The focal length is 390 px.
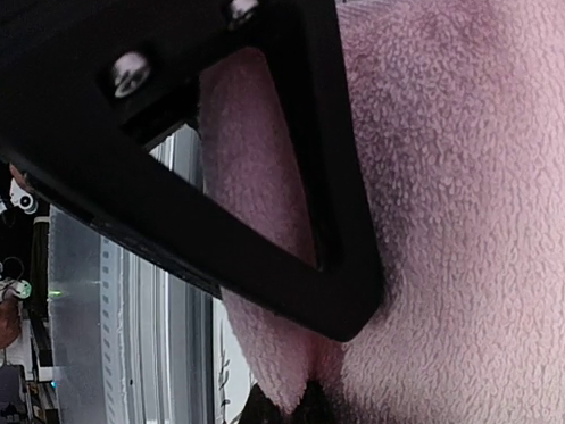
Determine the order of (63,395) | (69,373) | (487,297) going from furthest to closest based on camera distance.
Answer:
(63,395), (69,373), (487,297)

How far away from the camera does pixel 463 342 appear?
0.218ft

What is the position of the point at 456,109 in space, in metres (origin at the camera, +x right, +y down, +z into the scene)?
(0.035, -0.021, 0.071)

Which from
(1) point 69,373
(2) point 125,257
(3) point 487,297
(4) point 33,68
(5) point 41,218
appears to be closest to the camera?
(4) point 33,68

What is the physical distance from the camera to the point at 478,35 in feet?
0.22

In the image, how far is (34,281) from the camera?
2.627 ft

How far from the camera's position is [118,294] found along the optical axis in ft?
0.77

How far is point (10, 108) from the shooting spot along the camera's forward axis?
36mm

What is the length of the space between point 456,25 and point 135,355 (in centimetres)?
22.7

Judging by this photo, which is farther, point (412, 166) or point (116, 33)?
point (412, 166)

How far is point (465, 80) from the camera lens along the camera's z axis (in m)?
0.07

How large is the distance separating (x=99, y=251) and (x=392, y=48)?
0.887 ft

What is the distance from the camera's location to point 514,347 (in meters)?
0.06

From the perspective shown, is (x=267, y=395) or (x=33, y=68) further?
(x=267, y=395)

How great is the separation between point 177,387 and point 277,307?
14.1 centimetres

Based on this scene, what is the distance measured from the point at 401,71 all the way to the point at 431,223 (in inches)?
1.33

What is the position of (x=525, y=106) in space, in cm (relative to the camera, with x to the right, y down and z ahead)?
(4.5, -1.9, 6.0)

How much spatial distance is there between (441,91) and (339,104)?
2.4 centimetres

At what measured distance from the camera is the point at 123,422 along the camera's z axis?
229 mm

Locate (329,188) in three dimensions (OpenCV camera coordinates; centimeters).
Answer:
(0.9, -0.4, 7.1)

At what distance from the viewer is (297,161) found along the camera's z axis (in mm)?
73

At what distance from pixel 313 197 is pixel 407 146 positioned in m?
0.02
